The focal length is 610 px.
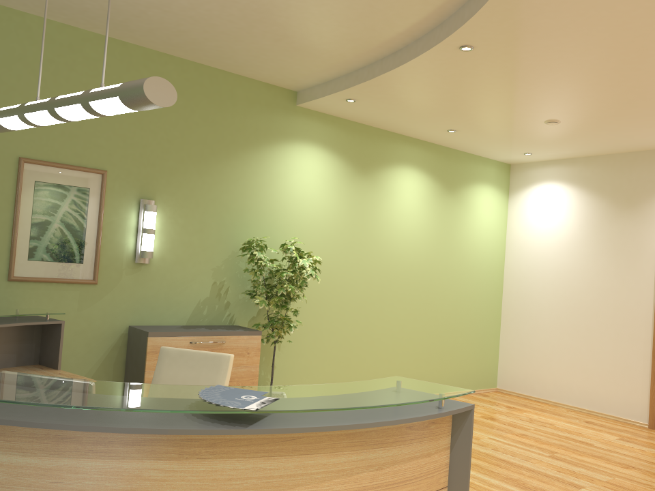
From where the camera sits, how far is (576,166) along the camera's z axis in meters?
8.12

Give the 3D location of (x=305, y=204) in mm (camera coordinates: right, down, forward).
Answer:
(-243, -453, 6652)

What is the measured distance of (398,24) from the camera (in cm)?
460

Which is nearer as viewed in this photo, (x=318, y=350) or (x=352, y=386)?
(x=352, y=386)

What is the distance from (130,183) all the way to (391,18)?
270cm

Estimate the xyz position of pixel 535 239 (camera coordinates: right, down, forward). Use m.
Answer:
(2.95, -0.08, 8.52)

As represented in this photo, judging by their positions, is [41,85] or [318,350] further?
[318,350]

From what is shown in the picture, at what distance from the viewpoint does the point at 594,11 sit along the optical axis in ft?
12.4

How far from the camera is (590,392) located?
7.72 meters

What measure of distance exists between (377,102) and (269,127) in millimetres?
1153

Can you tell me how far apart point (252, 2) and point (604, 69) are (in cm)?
280

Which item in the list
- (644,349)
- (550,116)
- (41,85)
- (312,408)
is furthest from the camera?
(644,349)

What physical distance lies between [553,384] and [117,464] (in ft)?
24.0

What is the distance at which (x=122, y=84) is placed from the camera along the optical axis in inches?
103

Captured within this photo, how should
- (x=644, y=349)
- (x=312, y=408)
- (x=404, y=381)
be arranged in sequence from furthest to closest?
(x=644, y=349)
(x=404, y=381)
(x=312, y=408)

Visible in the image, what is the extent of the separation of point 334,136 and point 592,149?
3311 mm

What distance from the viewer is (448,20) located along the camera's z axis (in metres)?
4.39

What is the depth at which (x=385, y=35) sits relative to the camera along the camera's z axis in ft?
15.8

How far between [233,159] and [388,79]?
5.75 feet

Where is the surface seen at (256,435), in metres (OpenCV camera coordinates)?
(-0.24, 0.64, 2.05)

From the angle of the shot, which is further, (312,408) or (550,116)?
(550,116)

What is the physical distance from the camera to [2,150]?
4.82 m

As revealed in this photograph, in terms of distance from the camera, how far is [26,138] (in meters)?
4.93
